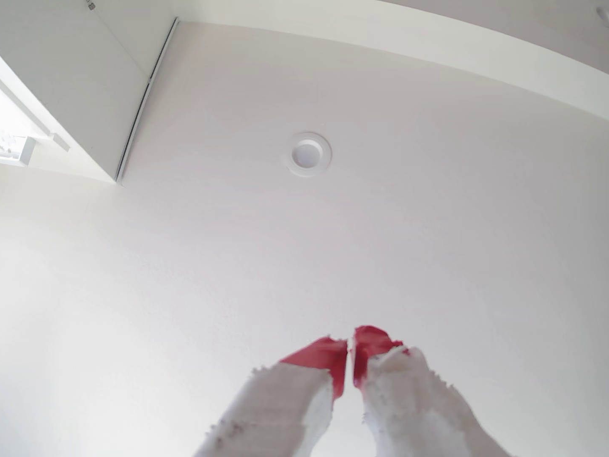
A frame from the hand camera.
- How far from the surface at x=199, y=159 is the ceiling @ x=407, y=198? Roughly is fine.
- 0.36 metres
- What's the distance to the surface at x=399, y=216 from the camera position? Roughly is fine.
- 0.86 metres
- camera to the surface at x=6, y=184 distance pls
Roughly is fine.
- 0.93 metres
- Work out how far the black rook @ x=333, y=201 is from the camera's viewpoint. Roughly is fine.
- no black rook in this image
